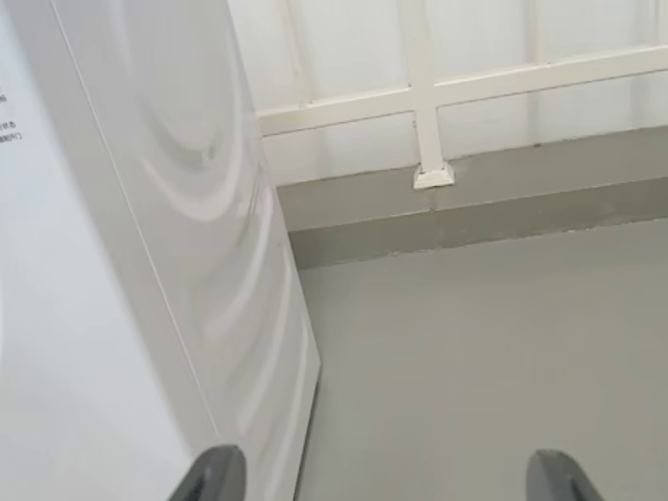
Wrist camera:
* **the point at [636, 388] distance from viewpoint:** 745 millimeters
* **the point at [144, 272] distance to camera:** 464 millimeters
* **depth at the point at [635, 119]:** 1249 millimeters
